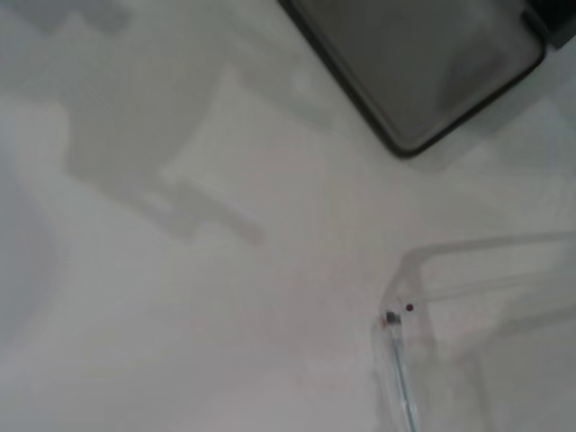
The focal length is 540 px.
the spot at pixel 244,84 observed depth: 22.2 cm.
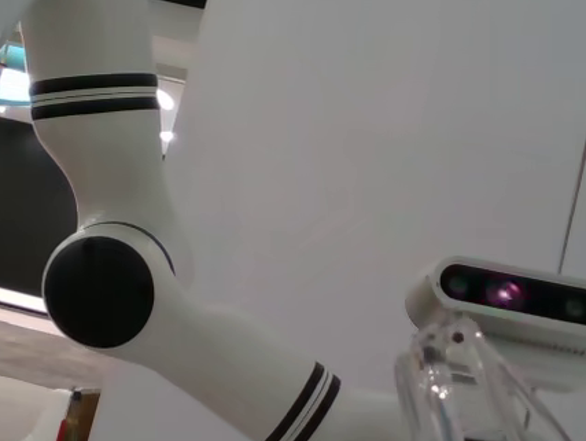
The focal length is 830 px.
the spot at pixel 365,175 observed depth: 78.2 cm.
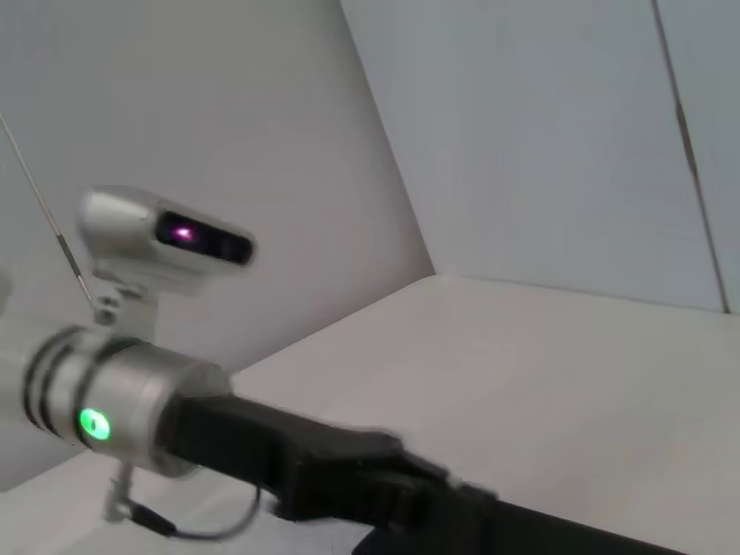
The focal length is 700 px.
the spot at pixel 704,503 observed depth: 34.7 cm.
